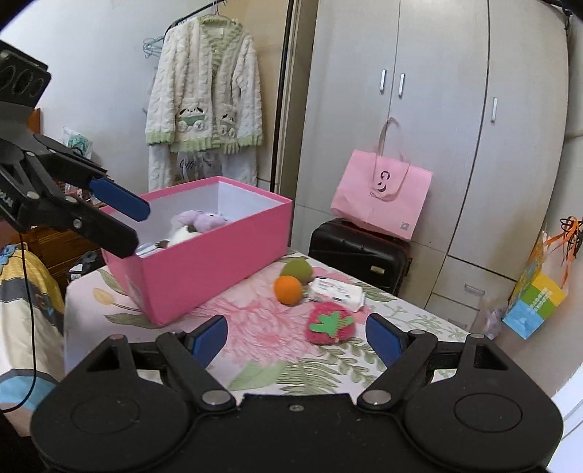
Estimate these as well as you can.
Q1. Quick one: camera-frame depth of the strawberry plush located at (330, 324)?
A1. It's 327mm away.

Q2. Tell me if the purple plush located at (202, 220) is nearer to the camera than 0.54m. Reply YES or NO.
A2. YES.

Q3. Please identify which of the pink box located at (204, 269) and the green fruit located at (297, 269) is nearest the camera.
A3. The pink box sits closer.

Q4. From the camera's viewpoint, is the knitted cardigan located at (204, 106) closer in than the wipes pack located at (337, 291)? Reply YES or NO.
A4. NO.

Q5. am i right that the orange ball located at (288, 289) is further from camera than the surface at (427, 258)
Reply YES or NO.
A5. NO.

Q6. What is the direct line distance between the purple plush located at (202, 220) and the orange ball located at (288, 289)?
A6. I'd say 177mm.

